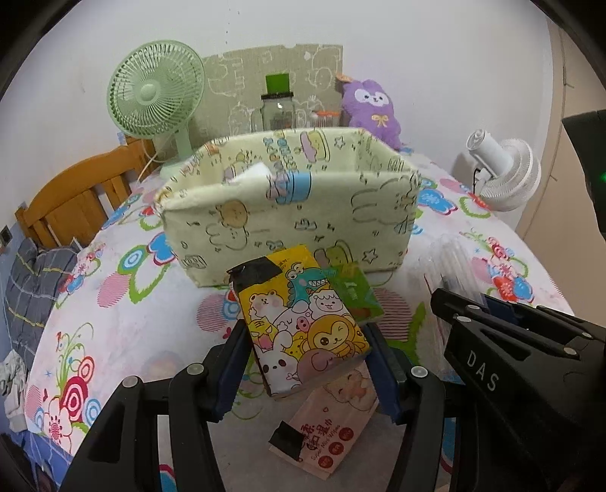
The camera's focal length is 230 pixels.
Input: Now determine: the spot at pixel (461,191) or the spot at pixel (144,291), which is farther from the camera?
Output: the spot at pixel (461,191)
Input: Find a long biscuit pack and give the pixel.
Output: long biscuit pack not found
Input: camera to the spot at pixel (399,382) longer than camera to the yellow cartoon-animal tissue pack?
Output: no
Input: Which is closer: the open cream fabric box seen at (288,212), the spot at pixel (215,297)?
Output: the open cream fabric box seen at (288,212)
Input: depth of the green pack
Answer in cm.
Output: 16.5 cm
